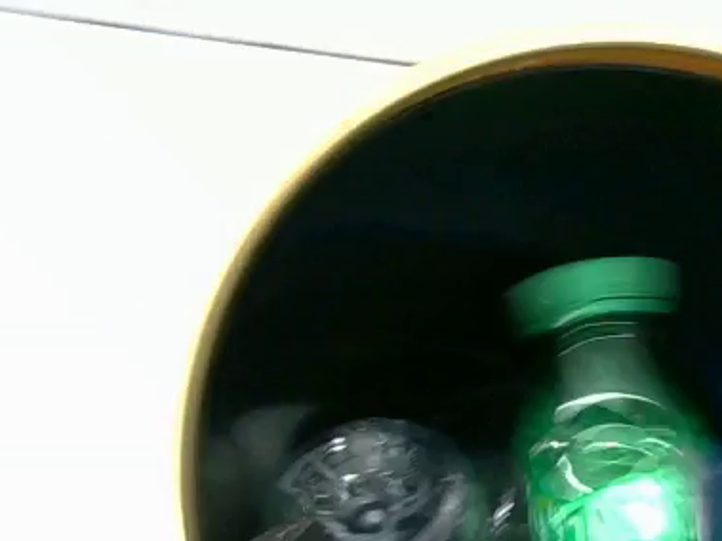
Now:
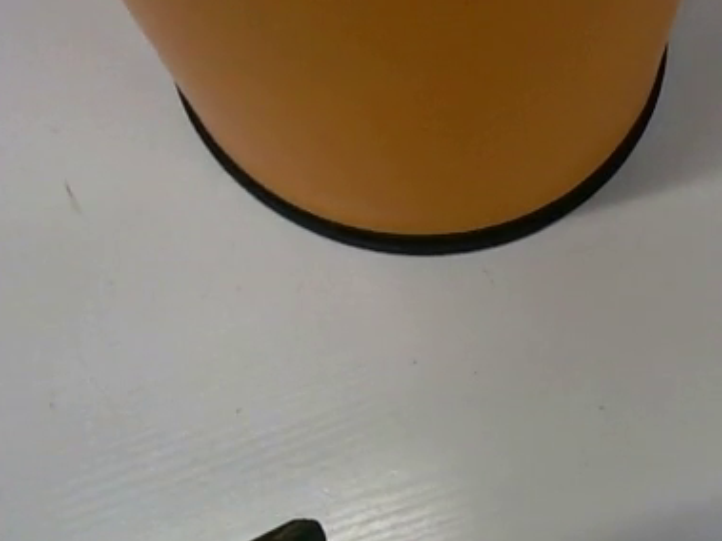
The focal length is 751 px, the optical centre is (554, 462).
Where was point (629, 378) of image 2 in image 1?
out of view
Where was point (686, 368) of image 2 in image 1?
out of view
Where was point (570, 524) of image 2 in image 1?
out of view
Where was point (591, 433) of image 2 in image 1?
out of view
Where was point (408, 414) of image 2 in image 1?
out of view
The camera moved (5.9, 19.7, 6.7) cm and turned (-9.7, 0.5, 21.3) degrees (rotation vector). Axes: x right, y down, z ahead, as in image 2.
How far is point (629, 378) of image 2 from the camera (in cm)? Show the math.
Match in image 1: out of view, so can't triangulate
Depth by eye ≈ 34.0 cm
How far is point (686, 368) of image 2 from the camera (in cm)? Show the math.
Match in image 1: out of view, so can't triangulate
Depth by eye ≈ 34.3 cm
